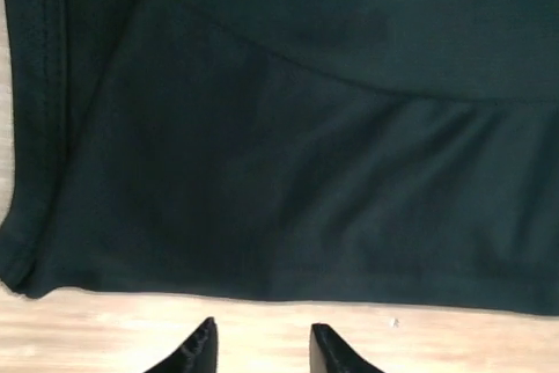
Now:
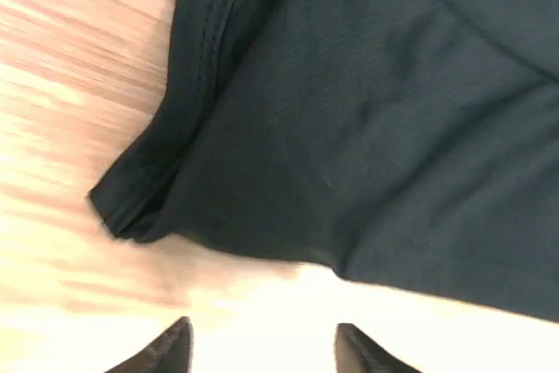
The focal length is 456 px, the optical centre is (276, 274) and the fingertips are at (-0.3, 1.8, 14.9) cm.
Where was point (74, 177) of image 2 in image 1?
out of view
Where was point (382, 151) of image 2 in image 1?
[253, 189]
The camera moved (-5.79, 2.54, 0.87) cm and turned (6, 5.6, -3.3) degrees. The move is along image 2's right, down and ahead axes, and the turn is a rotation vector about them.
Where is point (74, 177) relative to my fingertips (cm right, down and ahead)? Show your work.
Same point in image 1: out of view, so can't triangulate
Estimated depth: about 13.0 cm
Right of the camera = (x - centre x) * depth / focal length = (74 - 276) * 13.0 / 456 = -5.8 cm
Down from the camera = (y - centre y) * depth / focal length = (177 - 274) * 13.0 / 456 = -2.8 cm
From the fingertips = (right, down, depth) - fingertips = (-5.8, -2.8, 13.0) - (-0.3, 1.8, 14.9) = (-5.5, -4.6, -1.9) cm
If I closed now, would that point be between the fingertips? no
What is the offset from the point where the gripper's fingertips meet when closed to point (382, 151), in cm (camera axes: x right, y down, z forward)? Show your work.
Same point in image 1: (253, 189)
Lens distortion: small
Corrected for the turn = (253, 189) rotated by (-6, -5.6, 3.3) degrees = (212, 235)
Parallax in x = 212 - 382 = -170 px
Pixels from centre = 212 - 276 = -64 px
Depth = (focal length * move right - pixels from centre * move ahead) / parallax = (456 * (-5.79) - (-64) * 0.87) / (-170) = (-2640.24 - (-55.68)) / (-170) = -2584.56 / (-170) = 15.2 cm
Right of the camera = (x - centre x) * depth / focal length = (382 - 276) * 15.2 / 456 = 3.5 cm
Down from the camera = (y - centre y) * depth / focal length = (151 - 274) * 15.2 / 456 = -4.1 cm
From the fingertips = (right, down, depth) - fingertips = (3.5, -4.1, 15.2) - (-0.3, 1.8, 14.9) = (3.8, -5.9, 0.3) cm
If I closed now, would that point be between the fingertips? no
